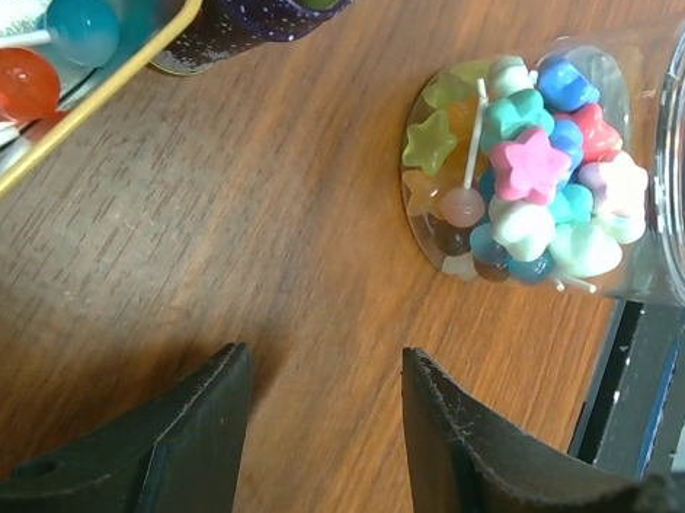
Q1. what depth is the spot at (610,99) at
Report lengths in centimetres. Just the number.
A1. 16.8

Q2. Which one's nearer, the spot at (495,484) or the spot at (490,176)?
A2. spot at (495,484)

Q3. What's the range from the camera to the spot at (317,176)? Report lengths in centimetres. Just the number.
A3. 17.6

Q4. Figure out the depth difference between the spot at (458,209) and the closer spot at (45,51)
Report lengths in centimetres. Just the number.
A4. 7.4

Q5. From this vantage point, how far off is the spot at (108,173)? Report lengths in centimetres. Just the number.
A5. 13.5

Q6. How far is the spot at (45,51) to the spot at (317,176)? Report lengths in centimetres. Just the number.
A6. 8.4

